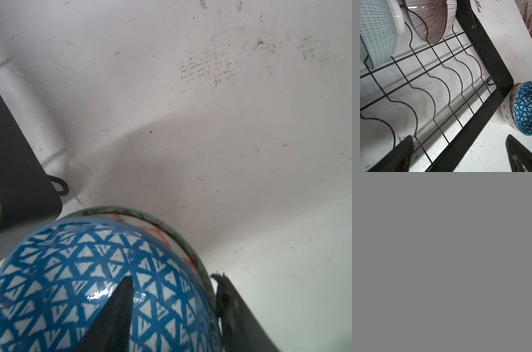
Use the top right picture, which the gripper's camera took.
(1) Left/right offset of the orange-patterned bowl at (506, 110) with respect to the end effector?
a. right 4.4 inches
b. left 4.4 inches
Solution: a
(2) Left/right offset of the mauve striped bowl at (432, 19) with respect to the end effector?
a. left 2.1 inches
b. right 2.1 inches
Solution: a
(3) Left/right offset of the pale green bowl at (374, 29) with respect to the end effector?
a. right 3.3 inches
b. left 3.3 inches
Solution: b
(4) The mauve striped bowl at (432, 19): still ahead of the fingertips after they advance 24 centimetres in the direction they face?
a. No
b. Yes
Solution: a
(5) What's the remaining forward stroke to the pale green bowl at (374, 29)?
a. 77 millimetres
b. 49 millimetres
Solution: b
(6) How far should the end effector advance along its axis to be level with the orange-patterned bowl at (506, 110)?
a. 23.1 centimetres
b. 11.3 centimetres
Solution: b
